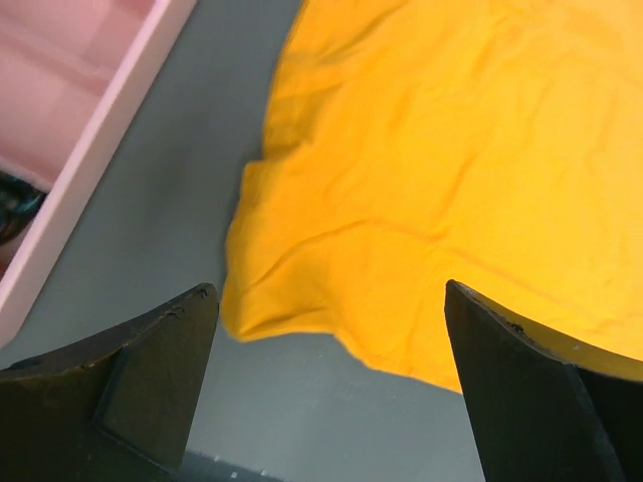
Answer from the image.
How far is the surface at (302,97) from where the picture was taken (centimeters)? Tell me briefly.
28.6 cm or so.

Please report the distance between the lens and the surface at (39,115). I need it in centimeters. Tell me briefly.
The depth is 23.7 cm.

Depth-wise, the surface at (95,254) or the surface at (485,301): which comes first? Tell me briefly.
The surface at (485,301), by the look of it.

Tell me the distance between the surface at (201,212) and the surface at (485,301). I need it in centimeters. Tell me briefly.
It's about 20.7 cm.

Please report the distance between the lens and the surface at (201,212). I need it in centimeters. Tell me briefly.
Depth: 27.1 cm.

